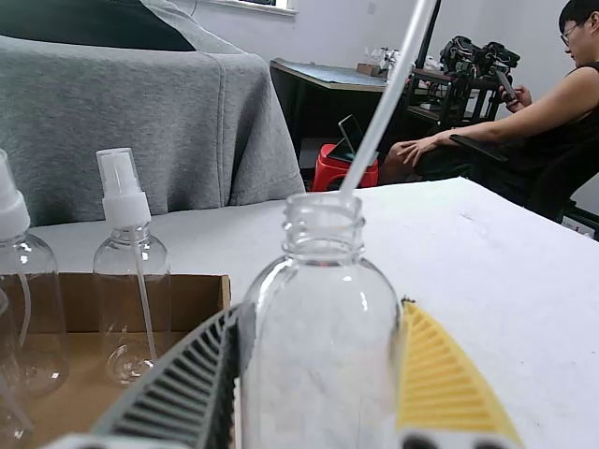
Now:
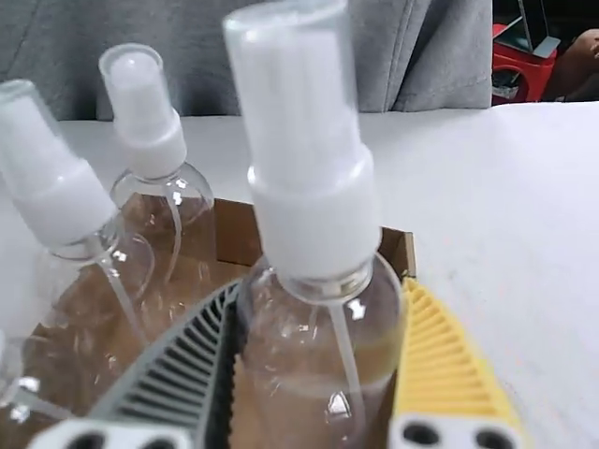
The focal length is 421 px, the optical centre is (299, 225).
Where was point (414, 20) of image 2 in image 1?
[227, 137]
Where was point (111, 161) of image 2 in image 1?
out of view
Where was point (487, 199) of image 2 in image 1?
hidden
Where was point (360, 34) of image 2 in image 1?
[188, 148]
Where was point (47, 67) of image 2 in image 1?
out of view
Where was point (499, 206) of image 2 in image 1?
hidden
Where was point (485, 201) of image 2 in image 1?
hidden
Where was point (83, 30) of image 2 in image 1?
out of view
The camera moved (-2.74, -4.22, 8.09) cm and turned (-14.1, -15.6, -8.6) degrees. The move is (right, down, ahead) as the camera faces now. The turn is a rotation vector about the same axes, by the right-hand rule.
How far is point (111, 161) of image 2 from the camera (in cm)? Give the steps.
Same point in image 1: out of view, so can't triangulate
Estimated depth ≈ 37.6 cm
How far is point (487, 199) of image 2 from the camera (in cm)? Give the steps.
Same point in image 1: hidden, so can't triangulate
Estimated depth ≈ 36.7 cm
